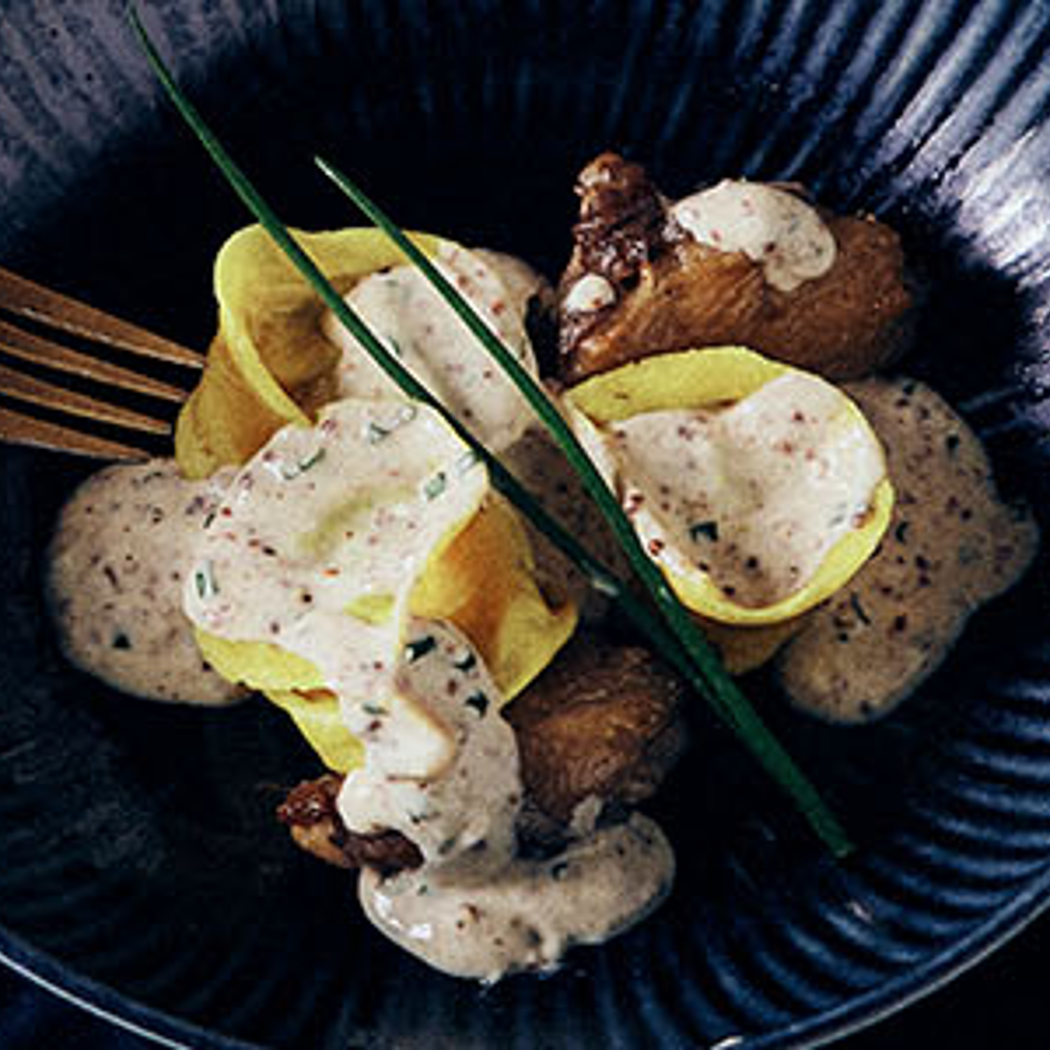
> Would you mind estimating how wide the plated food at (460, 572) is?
Something like 12.2 centimetres.
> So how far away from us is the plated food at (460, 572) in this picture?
Around 42.1 centimetres.
